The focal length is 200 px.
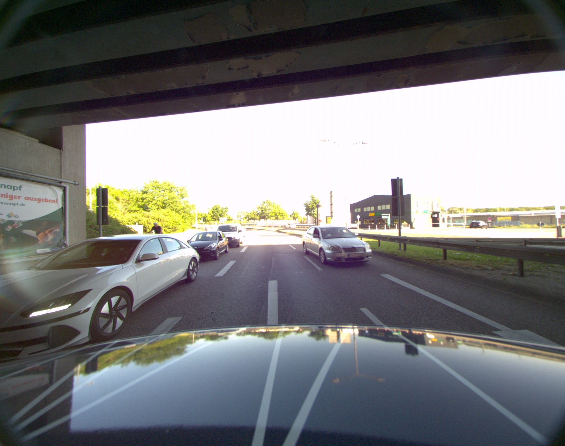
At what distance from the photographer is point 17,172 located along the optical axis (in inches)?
250

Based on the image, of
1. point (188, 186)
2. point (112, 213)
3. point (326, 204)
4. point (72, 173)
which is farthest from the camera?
point (188, 186)

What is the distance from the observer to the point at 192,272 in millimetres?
5846

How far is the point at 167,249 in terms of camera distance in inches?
196

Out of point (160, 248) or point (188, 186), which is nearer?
point (160, 248)

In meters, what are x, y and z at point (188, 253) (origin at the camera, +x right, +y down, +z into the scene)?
(-2.97, 0.88, 6.18)

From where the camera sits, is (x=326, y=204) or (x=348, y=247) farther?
(x=326, y=204)

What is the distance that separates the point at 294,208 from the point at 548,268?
6352 cm

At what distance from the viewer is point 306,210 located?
5639 cm

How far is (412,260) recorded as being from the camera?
24.4 feet

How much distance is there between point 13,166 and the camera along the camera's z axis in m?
6.24

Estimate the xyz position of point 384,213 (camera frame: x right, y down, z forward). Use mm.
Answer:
(20967, -2337, 41232)

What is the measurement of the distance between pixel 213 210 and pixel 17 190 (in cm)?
5360

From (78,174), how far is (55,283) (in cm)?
792

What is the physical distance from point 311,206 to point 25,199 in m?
51.2

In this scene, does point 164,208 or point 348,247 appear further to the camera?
point 164,208

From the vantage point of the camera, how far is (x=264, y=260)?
955cm

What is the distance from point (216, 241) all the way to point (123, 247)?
6876 millimetres

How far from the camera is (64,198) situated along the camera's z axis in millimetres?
7506

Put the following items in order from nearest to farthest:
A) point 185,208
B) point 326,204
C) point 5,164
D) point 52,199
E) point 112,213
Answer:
point 5,164
point 52,199
point 326,204
point 112,213
point 185,208

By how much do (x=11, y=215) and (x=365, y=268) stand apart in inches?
455

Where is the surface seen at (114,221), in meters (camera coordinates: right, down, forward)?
(-12.35, -0.26, 14.53)

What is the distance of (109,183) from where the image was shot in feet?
232
